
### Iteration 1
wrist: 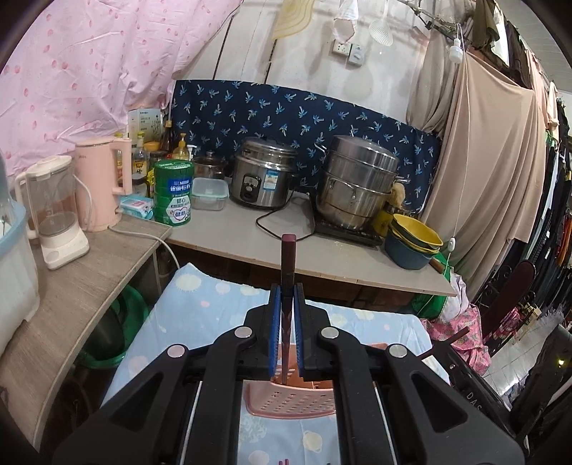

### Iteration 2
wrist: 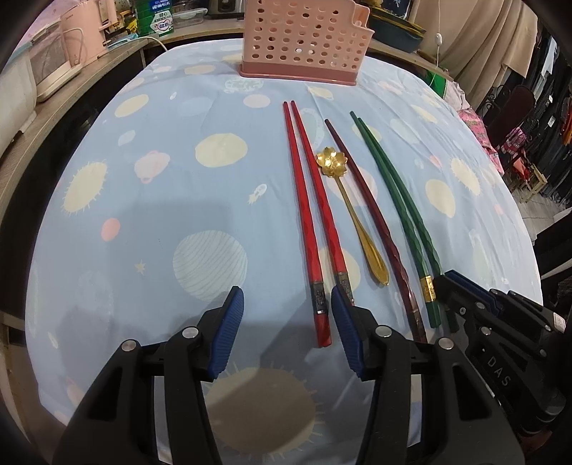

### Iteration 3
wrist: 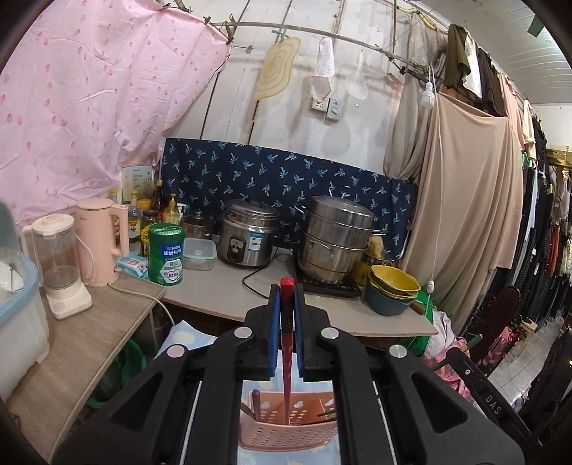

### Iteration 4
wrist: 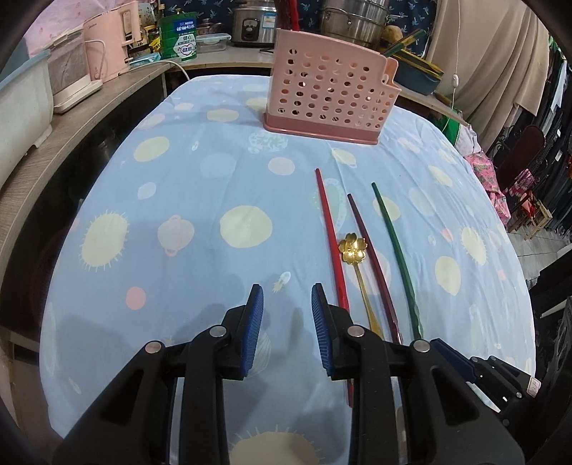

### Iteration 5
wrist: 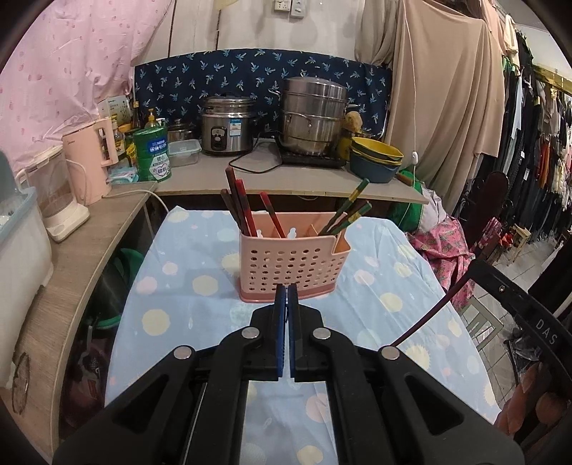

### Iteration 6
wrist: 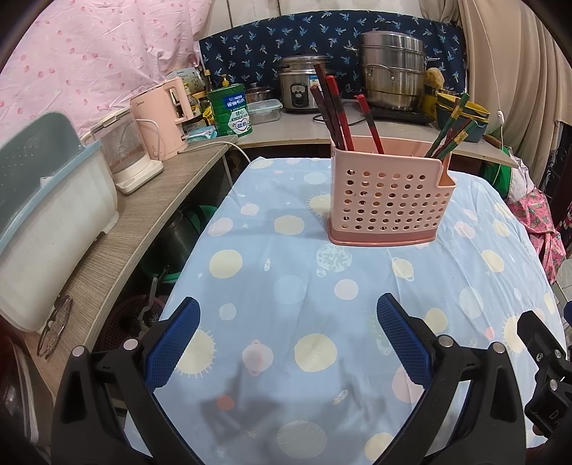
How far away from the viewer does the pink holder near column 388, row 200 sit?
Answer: Estimated at 25.8 centimetres.
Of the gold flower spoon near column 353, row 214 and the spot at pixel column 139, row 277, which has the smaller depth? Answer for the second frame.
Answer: The spot at pixel column 139, row 277, by the look of it.
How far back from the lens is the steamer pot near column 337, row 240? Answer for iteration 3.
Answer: Somewhere near 79.4 centimetres.
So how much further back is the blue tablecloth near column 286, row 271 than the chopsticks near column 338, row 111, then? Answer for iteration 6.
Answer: It's 10.6 centimetres deeper.
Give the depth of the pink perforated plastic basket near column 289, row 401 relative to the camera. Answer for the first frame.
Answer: Looks like 21.6 centimetres.
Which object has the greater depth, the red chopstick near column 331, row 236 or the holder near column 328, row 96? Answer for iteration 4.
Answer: It's the holder.
